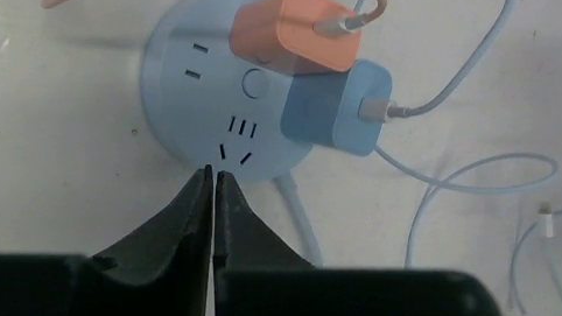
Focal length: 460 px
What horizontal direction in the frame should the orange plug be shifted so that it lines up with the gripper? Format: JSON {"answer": "left"}
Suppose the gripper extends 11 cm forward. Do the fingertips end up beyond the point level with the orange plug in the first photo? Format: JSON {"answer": true}
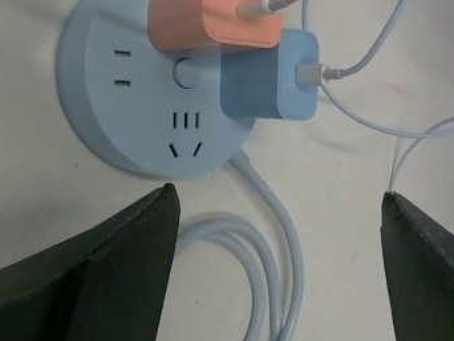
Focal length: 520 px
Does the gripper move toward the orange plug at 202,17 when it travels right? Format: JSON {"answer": false}
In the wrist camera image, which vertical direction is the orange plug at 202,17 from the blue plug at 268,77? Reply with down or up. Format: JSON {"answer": "up"}
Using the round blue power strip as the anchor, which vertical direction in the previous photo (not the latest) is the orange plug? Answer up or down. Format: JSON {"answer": "up"}
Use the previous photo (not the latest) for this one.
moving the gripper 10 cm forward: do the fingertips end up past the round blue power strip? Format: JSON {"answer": true}
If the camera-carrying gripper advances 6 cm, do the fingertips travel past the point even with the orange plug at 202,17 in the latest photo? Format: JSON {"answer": false}
